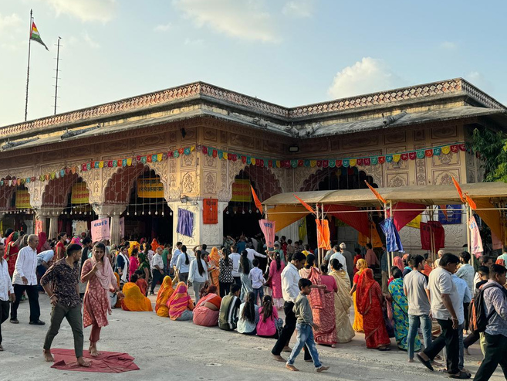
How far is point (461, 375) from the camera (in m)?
5.07
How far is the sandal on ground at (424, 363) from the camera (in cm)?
526.6
